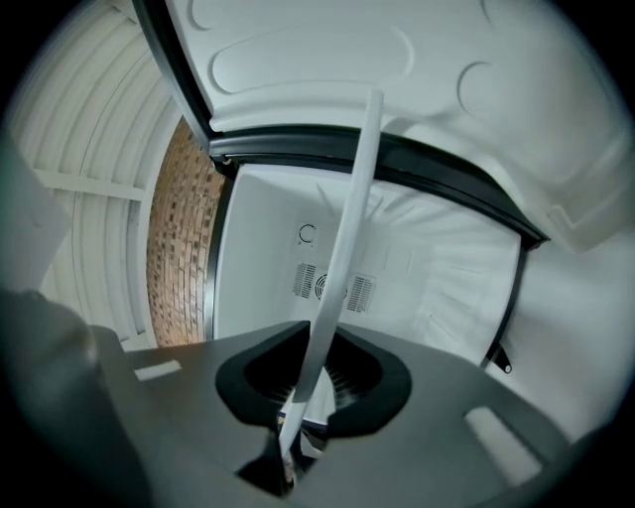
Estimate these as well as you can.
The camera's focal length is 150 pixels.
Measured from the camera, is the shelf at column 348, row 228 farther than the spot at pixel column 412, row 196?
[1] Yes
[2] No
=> [2]
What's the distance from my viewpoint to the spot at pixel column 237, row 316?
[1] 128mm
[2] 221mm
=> [2]
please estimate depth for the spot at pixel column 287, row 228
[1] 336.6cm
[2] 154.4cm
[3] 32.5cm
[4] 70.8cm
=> [3]
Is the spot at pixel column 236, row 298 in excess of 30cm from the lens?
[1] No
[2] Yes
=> [1]
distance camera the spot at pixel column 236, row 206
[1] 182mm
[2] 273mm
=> [1]
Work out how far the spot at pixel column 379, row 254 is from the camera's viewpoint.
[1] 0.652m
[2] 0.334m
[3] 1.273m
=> [2]
